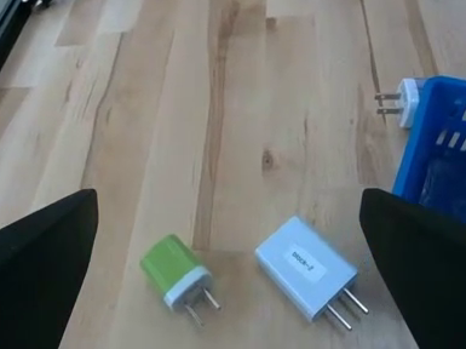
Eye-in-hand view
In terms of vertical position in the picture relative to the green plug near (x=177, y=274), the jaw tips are further up.
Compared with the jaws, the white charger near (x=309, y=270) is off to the right.
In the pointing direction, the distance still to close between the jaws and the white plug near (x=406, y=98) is 156 millimetres.
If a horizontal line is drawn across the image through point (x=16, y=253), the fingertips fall above it.
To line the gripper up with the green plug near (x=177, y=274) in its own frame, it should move 21 millimetres left and 96 millimetres down.
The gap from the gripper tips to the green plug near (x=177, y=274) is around 131 millimetres.
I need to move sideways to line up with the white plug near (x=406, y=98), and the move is 129 millimetres right.
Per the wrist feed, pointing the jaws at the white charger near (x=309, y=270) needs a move down.
